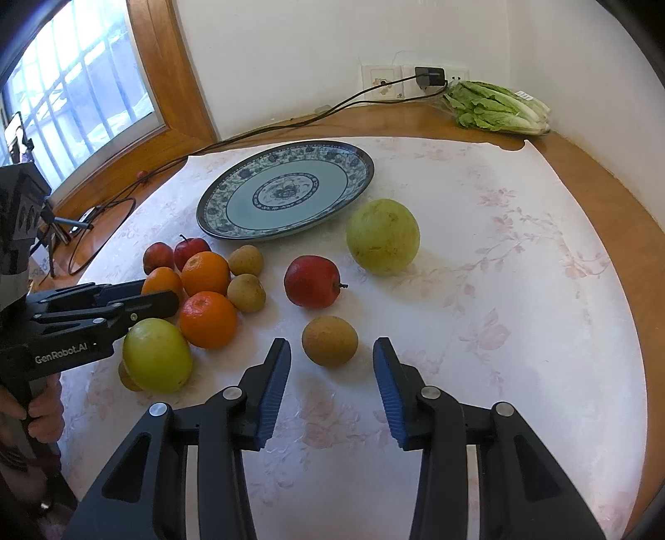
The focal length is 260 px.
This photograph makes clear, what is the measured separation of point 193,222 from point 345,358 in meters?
0.225

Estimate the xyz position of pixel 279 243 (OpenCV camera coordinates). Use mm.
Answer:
(-42, -28, 197)

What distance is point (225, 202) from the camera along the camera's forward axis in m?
0.243

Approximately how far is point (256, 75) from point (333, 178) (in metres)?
0.375

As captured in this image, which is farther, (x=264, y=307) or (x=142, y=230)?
(x=142, y=230)

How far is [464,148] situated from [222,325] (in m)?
0.325

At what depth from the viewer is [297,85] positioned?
1.359ft

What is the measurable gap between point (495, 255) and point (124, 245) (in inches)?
15.94

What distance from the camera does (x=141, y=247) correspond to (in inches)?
9.44

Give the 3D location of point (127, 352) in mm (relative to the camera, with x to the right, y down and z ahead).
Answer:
(-114, 41, 104)

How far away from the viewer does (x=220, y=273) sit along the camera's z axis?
0.518 feet

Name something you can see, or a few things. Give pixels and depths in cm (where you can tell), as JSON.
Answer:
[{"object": "window", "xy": [71, 92]}, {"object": "green apple", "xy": [157, 355], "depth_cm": 10.8}, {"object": "small brown fruit", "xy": [329, 341], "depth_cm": 11.7}, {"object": "large green pear", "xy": [382, 237], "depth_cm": 13.5}, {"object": "red apple", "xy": [313, 281], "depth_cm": 13.8}, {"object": "charger", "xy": [430, 77], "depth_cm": 36.1}]

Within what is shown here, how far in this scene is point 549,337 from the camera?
0.357 feet

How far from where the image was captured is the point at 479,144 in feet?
0.911

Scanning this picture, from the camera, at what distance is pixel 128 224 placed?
11.31 inches

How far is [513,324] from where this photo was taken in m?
0.122

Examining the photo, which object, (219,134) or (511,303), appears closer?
(511,303)

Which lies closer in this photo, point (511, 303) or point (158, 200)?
point (511, 303)
